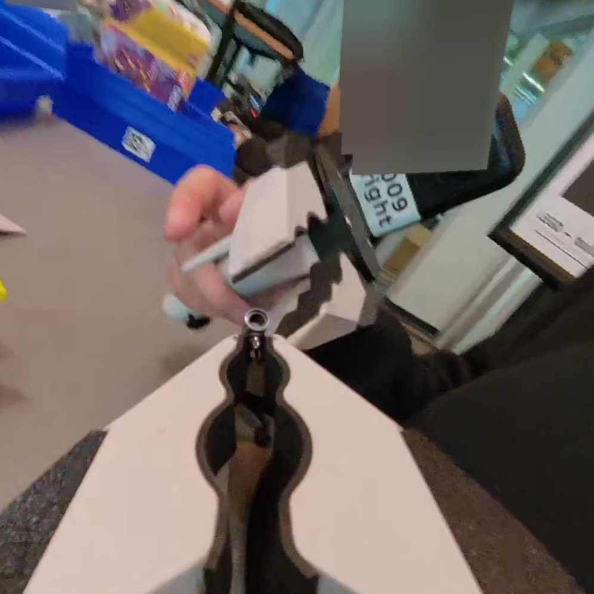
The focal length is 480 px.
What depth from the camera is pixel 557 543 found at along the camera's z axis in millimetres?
204

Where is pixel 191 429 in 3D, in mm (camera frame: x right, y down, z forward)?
(-21, 27, 92)

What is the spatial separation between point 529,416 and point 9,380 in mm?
274

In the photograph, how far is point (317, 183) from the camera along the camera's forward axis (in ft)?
0.80

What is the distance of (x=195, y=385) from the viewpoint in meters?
0.11

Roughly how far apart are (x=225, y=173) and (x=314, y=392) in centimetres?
75.1

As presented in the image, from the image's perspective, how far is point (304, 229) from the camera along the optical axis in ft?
0.62

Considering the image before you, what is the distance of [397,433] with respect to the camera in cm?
9.5

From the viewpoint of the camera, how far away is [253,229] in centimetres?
16.5

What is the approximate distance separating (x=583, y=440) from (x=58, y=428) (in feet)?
0.84

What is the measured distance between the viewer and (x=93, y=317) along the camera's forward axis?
12.49 inches

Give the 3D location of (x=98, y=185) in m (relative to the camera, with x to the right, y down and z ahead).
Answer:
(-0.219, -0.117, 0.543)

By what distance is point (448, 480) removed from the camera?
83 mm

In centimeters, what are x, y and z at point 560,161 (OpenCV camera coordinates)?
(34.2, -16.8, 71.5)

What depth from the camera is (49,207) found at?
42.4 centimetres
